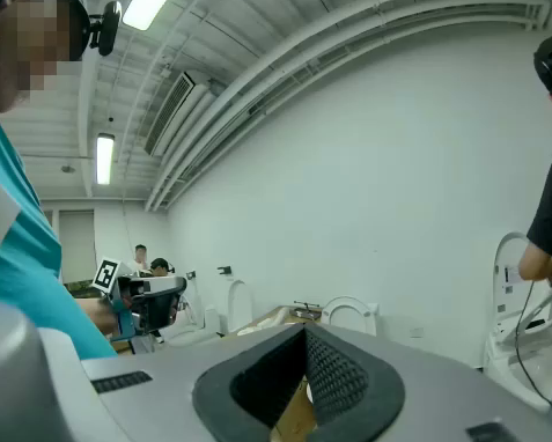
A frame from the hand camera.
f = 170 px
Q1. How much distance separates the camera from the point at x=259, y=205?
A: 7.8 m
B: 0.9 m
C: 3.7 m
D: 1.8 m
A1. D: 1.8 m

Q2. Of the point at x=426, y=153 and the point at x=289, y=316, which is a longer way from the camera?
A: the point at x=289, y=316
B: the point at x=426, y=153
A2. A: the point at x=289, y=316

Q3. If I drew a straight line from the point at x=184, y=161 to the point at x=337, y=135, how long would it be?
A: 1.2 m
B: 3.4 m
C: 2.0 m
A3. C: 2.0 m

